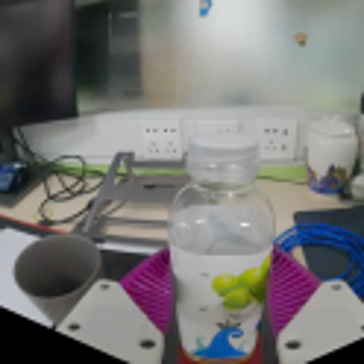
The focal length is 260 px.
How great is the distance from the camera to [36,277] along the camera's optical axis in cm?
20.4

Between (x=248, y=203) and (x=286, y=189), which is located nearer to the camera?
(x=248, y=203)

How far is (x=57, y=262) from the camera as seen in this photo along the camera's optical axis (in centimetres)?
22.5

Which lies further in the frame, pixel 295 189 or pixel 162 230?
pixel 295 189

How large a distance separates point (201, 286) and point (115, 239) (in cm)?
27.7

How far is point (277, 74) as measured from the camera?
1.480 feet

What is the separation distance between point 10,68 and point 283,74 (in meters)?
0.600

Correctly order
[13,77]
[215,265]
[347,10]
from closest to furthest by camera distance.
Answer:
[215,265] → [347,10] → [13,77]

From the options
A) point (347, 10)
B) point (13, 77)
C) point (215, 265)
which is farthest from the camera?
point (13, 77)

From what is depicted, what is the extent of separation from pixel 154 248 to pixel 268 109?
335mm

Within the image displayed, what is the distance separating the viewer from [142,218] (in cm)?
42.9

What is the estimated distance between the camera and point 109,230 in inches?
15.85

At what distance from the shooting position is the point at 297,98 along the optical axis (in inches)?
18.23

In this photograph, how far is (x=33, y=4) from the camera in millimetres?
375

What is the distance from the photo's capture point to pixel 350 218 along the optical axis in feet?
1.162

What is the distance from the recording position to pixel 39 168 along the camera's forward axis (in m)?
0.614

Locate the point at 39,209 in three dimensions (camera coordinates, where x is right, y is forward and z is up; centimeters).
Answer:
(-28.3, 44.9, -6.5)

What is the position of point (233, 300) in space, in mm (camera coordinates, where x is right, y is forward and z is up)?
(22, 112, -58)

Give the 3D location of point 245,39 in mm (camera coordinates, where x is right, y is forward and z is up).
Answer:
(118, 433, 275)

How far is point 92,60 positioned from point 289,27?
42.9 cm

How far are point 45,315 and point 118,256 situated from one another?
0.591ft

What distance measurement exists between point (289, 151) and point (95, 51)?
472 millimetres
